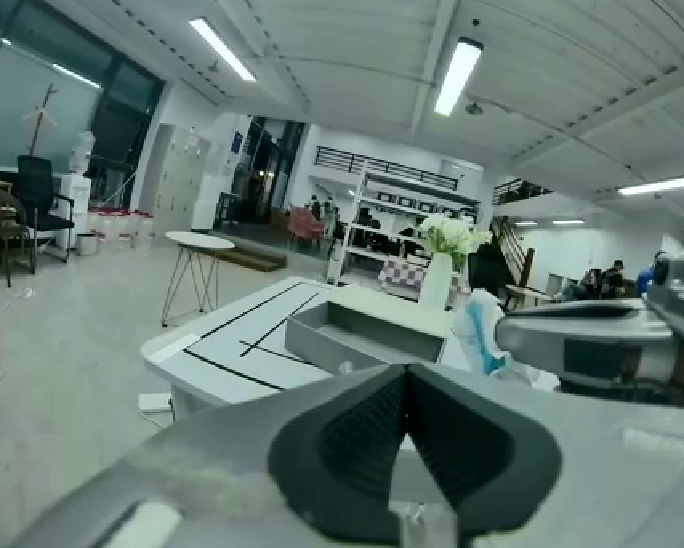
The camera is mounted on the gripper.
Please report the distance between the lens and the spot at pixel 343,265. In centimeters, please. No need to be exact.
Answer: 371 centimeters
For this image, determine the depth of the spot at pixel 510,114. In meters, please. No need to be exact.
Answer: 1.88 meters
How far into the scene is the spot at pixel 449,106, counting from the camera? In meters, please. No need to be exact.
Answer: 1.92 meters
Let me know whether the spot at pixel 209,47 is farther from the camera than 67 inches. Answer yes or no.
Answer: yes
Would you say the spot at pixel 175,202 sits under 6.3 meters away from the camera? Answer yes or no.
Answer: yes
